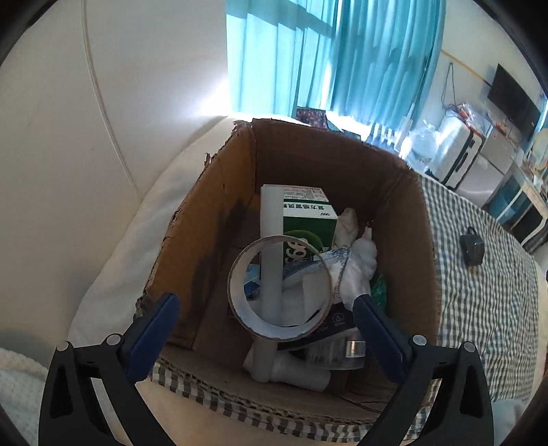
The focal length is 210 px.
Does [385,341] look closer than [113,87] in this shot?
Yes

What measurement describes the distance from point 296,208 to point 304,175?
0.10 metres

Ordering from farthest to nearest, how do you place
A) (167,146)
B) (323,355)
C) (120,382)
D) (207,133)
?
(207,133), (167,146), (323,355), (120,382)

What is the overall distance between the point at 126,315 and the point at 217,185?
0.733ft

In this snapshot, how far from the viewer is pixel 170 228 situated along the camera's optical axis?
0.494 ft

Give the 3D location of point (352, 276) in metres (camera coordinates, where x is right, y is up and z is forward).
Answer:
(0.071, -0.033, 0.162)

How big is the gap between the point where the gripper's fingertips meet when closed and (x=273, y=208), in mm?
80

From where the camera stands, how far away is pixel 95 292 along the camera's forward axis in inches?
9.82

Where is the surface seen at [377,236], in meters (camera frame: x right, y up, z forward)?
(0.159, -0.002, 0.271)

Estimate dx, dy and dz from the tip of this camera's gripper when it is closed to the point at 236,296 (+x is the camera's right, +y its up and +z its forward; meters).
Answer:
(-0.022, -0.013, 0.028)

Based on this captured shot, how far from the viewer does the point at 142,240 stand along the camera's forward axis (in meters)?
0.30

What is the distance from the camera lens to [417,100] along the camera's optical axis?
1.19m

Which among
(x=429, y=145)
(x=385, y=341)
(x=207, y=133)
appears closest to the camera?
(x=385, y=341)

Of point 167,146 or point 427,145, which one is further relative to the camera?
point 427,145

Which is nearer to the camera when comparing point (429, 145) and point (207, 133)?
point (207, 133)

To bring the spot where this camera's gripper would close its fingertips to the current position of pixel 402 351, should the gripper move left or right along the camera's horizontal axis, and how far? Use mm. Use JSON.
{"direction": "right", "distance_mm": 51}

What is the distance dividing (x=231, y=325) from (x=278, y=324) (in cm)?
10.1

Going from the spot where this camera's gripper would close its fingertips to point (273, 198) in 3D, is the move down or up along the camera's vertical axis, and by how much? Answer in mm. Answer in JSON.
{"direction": "up", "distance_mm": 67}

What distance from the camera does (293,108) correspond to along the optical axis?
1.04 metres

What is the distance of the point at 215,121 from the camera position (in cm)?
45.5

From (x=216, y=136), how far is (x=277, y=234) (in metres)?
0.34

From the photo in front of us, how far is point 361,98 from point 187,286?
2084 millimetres

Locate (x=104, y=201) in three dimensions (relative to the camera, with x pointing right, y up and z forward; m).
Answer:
(-0.256, 0.053, 0.263)

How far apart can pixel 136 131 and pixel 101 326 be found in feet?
1.01

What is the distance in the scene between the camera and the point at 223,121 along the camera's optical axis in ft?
1.48

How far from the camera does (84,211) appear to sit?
23.2 cm

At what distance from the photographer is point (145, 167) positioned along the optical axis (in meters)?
0.32
